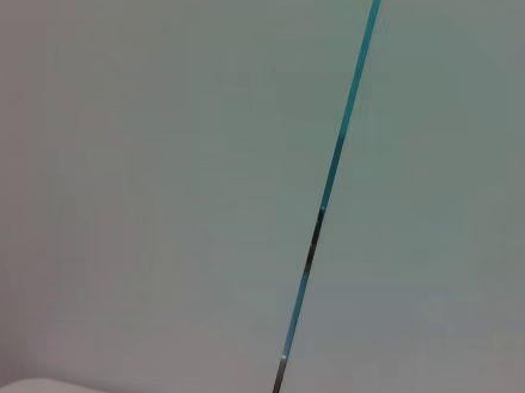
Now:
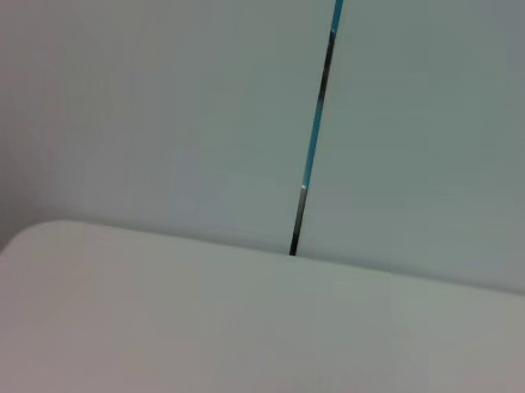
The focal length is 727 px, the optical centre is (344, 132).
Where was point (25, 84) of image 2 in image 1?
[24, 242]
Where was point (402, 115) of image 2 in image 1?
[384, 292]
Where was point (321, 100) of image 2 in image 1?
[306, 273]
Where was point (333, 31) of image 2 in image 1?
[322, 209]
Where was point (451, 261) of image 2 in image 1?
out of view
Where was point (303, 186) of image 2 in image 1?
[283, 357]
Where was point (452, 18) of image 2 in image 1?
[435, 204]
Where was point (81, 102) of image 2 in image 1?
[75, 262]
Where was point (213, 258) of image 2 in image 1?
out of view
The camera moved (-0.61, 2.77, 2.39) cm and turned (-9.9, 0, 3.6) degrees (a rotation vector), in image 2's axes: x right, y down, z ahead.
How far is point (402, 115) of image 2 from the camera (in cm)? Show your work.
Same point in image 1: (384, 292)
Lens distortion: small
With the camera's turn undone = (384, 292) rotated by (9.9, 0, -3.6) degrees = (389, 161)
Disparity in y = 161 - 115 = 46 px
Pixels from centre = 161 - 132 = 29 px
Depth = (focal length × move down - pixels from centre × move ahead) / disparity = (727 × 2.77 - 29 × 2.39) / 46 = (2013.79 - 69.31) / 46 = 1944.48 / 46 = 42.3 cm
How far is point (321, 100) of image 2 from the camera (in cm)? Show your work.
Same point in image 1: (306, 273)
Lens distortion: small
With the camera's turn undone = (306, 273) rotated by (9.9, 0, -3.6) degrees = (312, 148)
Disparity in y = 148 - 100 = 48 px
Pixels from centre = 148 - 132 = 16 px
Depth = (focal length × move down - pixels from centre × move ahead) / disparity = (727 × 2.77 - 16 × 2.39) / 48 = (2013.79 - 38.24) / 48 = 1975.55 / 48 = 41.2 cm
